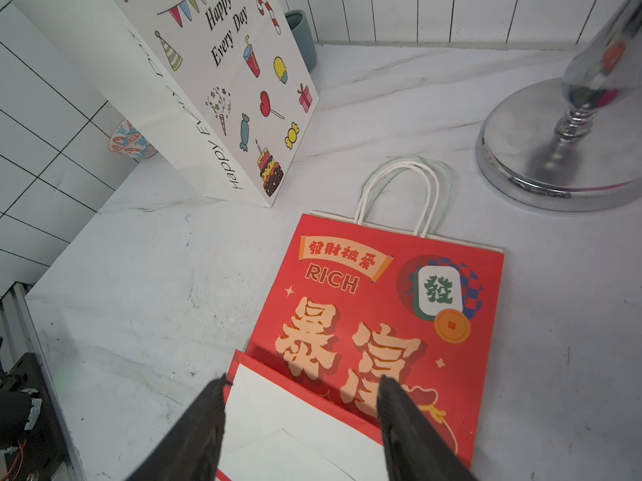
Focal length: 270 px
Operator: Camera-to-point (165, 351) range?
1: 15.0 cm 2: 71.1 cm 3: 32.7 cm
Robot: 3
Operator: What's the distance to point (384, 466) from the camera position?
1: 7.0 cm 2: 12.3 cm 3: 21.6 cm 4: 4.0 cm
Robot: 3
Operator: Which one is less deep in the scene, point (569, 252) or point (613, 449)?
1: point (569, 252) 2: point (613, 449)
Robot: 2
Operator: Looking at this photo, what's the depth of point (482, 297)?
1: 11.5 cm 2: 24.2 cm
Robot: 2
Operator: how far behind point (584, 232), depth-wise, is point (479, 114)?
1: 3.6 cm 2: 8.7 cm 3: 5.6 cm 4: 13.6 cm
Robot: 2
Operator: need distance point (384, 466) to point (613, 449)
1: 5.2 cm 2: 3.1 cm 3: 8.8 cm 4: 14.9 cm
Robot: 4
